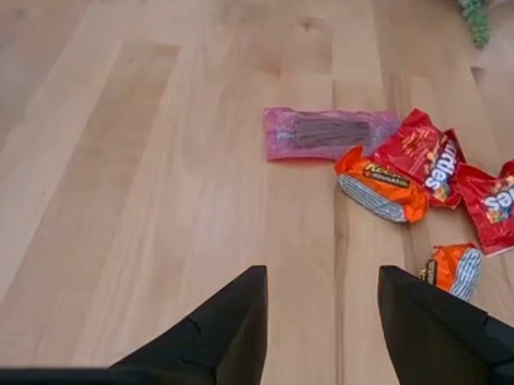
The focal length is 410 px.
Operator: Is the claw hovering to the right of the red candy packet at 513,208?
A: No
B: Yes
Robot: A
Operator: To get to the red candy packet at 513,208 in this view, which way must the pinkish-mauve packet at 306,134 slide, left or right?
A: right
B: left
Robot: A
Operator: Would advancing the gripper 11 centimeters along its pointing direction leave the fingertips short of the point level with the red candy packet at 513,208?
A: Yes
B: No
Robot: A
